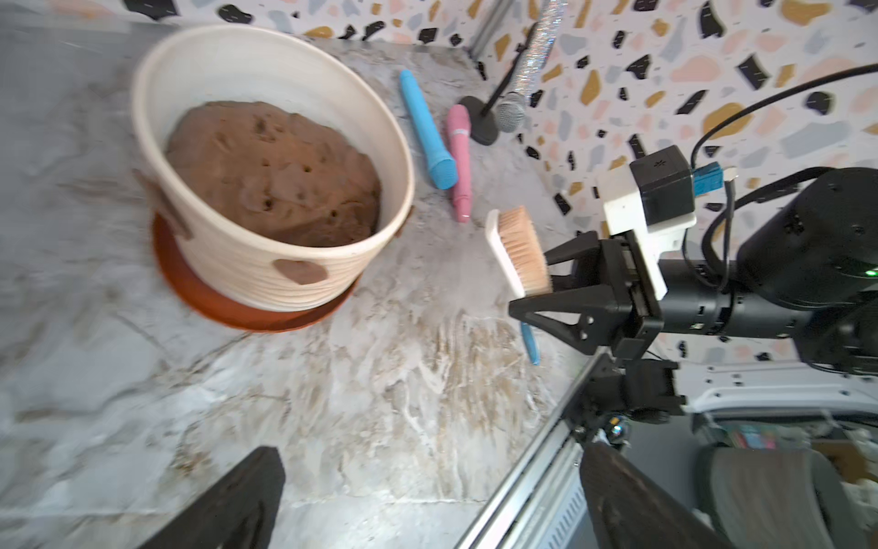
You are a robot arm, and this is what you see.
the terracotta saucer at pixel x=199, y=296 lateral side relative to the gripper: Left.
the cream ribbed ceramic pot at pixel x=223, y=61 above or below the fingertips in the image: Above.
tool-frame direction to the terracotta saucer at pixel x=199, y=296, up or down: Down.
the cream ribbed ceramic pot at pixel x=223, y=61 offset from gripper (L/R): 0.179 m to the left.
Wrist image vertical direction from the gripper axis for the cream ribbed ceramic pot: Up.
